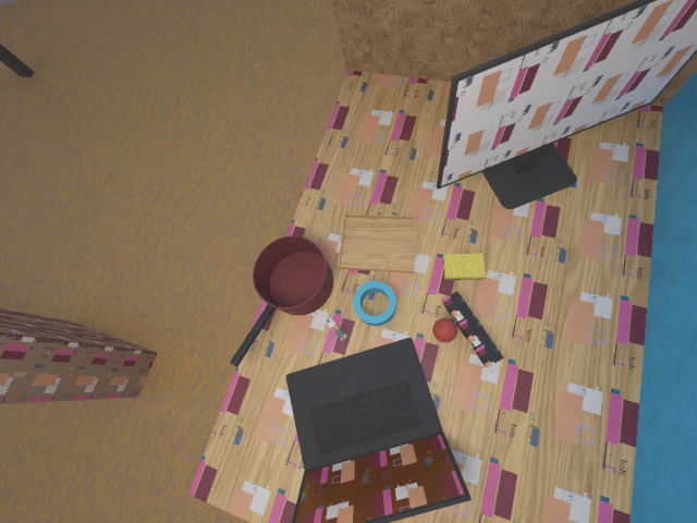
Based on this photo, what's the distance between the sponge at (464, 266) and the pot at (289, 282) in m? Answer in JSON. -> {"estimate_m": 0.494}
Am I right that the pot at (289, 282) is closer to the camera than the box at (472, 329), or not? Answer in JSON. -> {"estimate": false}
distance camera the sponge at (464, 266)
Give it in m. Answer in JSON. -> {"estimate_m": 0.963}
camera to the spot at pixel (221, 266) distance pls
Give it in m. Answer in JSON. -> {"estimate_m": 1.844}
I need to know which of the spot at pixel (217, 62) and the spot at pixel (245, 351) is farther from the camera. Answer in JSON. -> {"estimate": "spot at pixel (217, 62)"}
